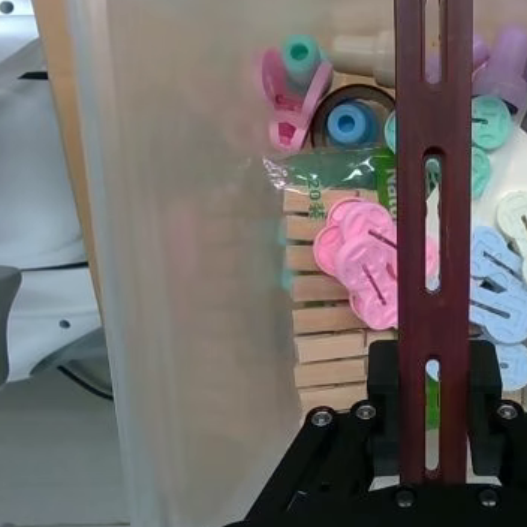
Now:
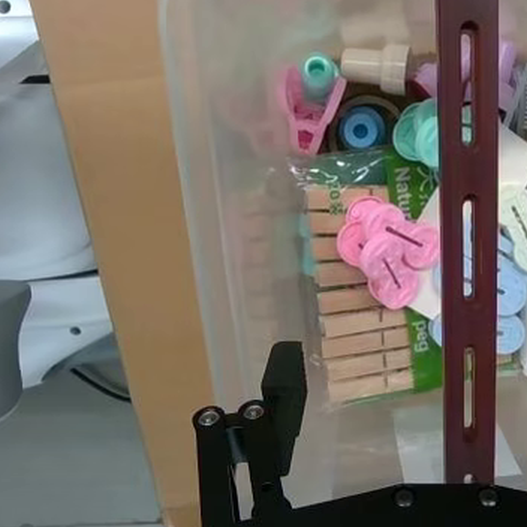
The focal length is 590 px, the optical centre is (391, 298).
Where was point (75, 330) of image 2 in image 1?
[64, 323]
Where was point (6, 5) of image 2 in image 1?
[9, 5]
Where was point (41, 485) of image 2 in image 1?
[25, 484]
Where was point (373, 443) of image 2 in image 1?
hidden
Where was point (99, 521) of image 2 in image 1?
[82, 522]
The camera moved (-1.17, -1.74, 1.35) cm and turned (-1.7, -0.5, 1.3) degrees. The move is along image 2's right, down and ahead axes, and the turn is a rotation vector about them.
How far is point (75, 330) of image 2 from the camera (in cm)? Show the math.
Same point in image 1: (64, 323)
Lens distortion: small
Corrected for the turn = (64, 323) rotated by (1.7, 0.5, -1.3) degrees = (71, 313)
Parallax in y = 313 - 330 = -17 px
Pixels from centre = 313 - 298 = 15 px
Depth = (focal length × move down - pixels from centre × move ahead) / parallax = (590 × (-1.74) - 15 × 1.35) / (-17) = (-1026.6 - 20.25) / (-17) = -1046.85 / (-17) = 61.6 cm
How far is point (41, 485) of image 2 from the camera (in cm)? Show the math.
Same point in image 1: (25, 484)
Lens distortion: small
Corrected for the turn = (25, 484) rotated by (1.7, 0.5, -1.3) degrees = (39, 472)
Parallax in y = 472 - 485 = -13 px
Pixels from centre = 472 - 298 = 174 px
Depth = (focal length × move down - pixels from centre × move ahead) / parallax = (590 × (-1.74) - 174 × 1.35) / (-13) = (-1026.6 - 234.9) / (-13) = -1261.5 / (-13) = 97.0 cm
